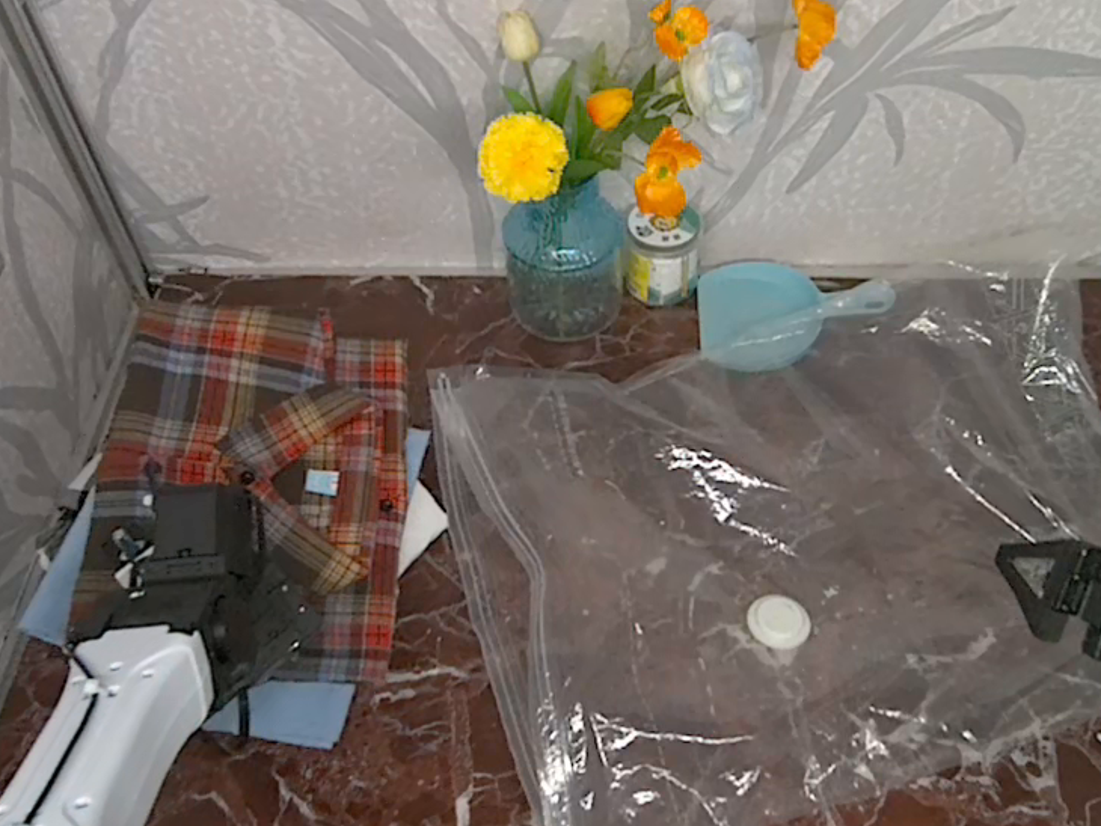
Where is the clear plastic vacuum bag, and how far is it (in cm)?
(733, 621), 96.3 cm
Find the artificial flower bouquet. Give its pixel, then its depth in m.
(815, 23), 0.952 m
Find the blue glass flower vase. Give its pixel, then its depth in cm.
(564, 244), 111.1 cm
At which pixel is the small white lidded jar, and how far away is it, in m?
(659, 253), 1.162 m
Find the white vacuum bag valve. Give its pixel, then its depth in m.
(775, 620), 0.949 m
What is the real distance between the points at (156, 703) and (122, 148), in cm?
75.3
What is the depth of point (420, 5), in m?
1.02
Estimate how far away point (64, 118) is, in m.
1.07
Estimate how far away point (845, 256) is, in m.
1.27
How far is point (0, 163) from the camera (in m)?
1.02
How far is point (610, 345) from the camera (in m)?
1.18
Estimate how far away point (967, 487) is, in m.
1.05
